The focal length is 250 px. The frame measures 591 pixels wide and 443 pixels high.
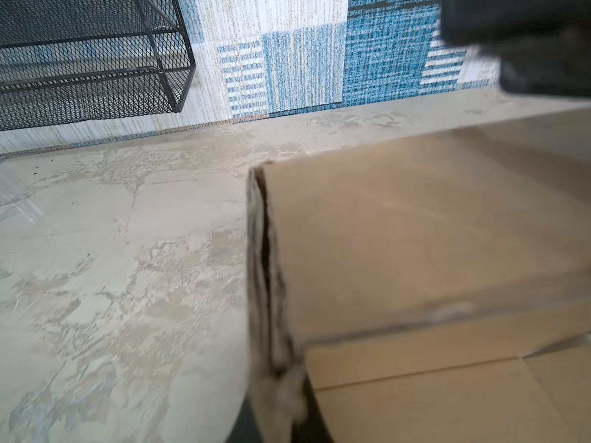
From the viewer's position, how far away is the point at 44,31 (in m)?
0.30

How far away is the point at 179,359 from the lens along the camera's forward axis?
17.7 centimetres

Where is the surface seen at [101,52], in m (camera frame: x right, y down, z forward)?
(-0.271, -0.221, 0.321)

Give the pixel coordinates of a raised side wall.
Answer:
(264,268)

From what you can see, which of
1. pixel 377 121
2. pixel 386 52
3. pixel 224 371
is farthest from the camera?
pixel 386 52

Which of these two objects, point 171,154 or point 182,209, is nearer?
point 182,209

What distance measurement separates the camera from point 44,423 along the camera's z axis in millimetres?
154

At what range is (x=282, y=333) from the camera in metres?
0.06

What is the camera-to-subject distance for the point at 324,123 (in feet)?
1.25

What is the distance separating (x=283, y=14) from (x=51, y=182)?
1.299 feet

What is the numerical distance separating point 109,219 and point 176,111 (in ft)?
0.45

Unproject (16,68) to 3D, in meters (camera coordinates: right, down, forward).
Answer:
(-0.401, -0.205, 0.320)

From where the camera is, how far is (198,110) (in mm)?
411

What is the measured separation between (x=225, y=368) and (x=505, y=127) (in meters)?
0.19

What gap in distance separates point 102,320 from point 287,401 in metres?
0.20

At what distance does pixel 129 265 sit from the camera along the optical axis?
229 millimetres

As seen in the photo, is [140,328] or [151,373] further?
[140,328]

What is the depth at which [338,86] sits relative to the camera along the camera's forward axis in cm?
42.9
